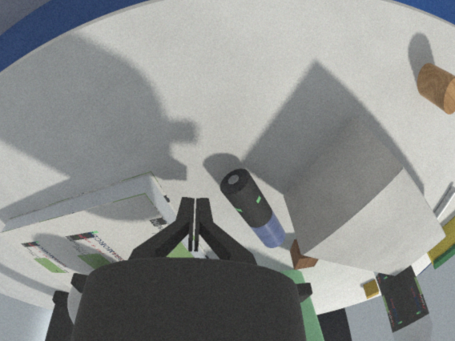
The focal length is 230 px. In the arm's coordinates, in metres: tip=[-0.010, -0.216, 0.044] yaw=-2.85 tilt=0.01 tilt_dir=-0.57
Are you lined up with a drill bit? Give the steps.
Drill bit: pixel (445, 202)
Going straight down, the gripper lands at: (196, 184)
Offset right in the picture ≈ 0.269 m
Offset up in the picture ≈ -0.007 m
Picture right, in the arm's axes = (cos(yaw), sin(yaw)) = (cos(-2.85), sin(-2.85)) = (-0.958, -0.287)
Picture up, in the arm's axes = (-sin(yaw), cos(yaw)) = (0.287, -0.958)
Move = offset right × picture right + offset up × picture up = 0.269 × (-0.958, -0.287) + (-0.007) × (0.287, -0.958) = (-0.260, -0.070) m
Goal = tip + move = (-0.010, -0.216) + (-0.260, -0.070) = (-0.270, -0.286) m
Length of the move = √((-0.260)² + (-0.070)²) = 0.269 m
Lined up (within 0.02 m)? 0.269 ≥ 0.02, so no
